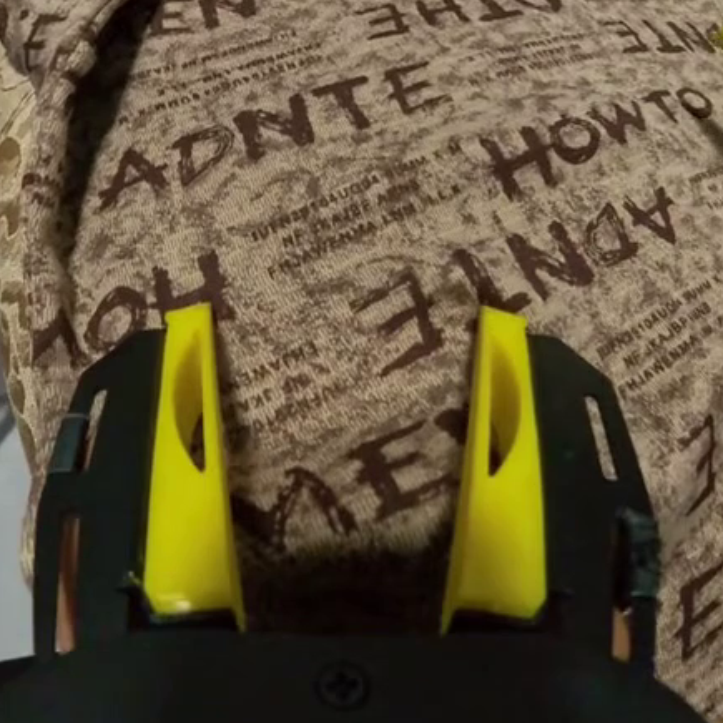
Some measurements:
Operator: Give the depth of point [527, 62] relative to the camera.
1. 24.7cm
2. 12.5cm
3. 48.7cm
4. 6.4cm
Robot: 1.
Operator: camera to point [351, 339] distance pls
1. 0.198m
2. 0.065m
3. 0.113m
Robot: 1.
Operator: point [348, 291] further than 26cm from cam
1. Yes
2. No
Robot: 2.
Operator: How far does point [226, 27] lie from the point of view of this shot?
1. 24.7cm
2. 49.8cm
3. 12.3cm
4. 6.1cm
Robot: 1.
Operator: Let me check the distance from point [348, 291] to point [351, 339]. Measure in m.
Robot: 0.022m
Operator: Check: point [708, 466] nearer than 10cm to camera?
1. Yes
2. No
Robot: 2.
